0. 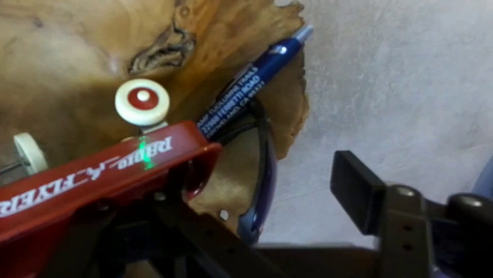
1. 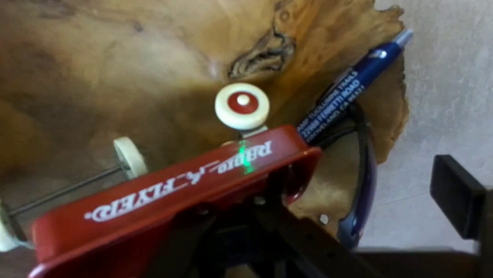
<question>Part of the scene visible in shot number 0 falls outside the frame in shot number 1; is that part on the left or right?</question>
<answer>right</answer>
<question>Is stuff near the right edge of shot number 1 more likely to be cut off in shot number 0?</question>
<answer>no</answer>
